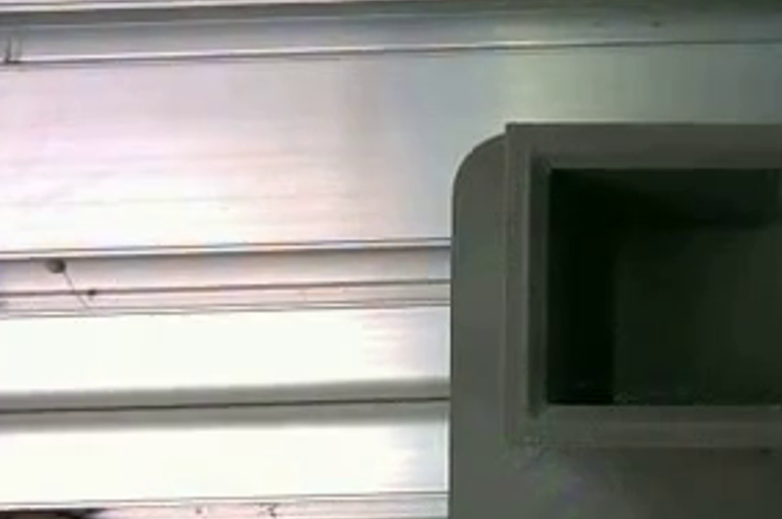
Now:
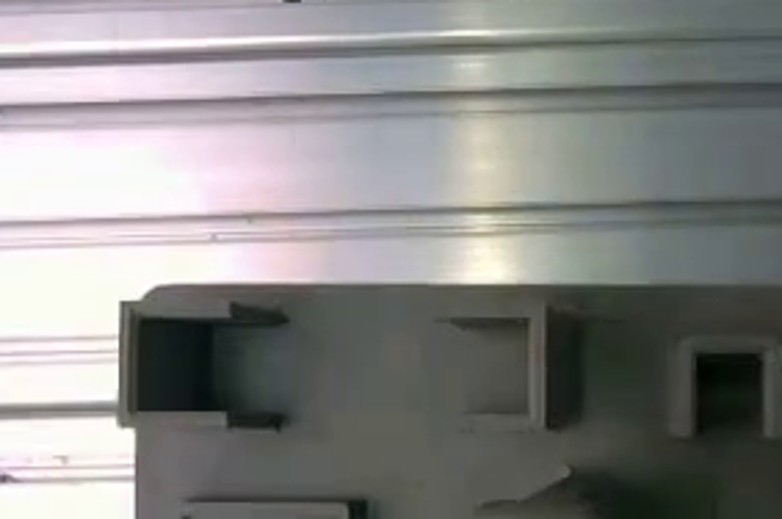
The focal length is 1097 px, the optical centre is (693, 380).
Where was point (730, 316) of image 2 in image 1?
out of view
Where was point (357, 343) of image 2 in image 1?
out of view
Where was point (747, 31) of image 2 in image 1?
out of view
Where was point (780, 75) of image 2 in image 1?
out of view
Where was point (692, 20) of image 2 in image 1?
out of view
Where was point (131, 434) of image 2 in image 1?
[424, 455]
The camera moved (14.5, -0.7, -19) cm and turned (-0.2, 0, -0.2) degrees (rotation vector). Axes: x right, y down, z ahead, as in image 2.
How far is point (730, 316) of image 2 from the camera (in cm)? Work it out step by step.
Same point in image 1: out of view, so can't triangulate
Depth by eye ≈ 35.9 cm
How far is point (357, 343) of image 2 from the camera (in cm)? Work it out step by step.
Same point in image 1: out of view, so can't triangulate
Depth by eye ≈ 35.8 cm
